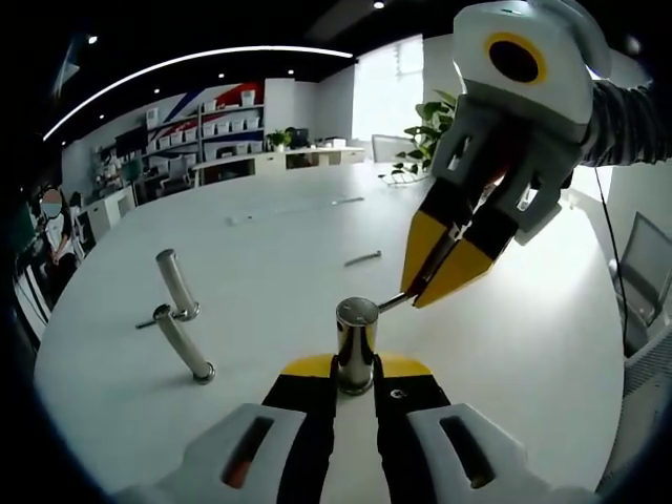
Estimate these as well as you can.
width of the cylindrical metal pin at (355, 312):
17 mm
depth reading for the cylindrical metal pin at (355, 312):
100 mm
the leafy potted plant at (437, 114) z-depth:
653 mm
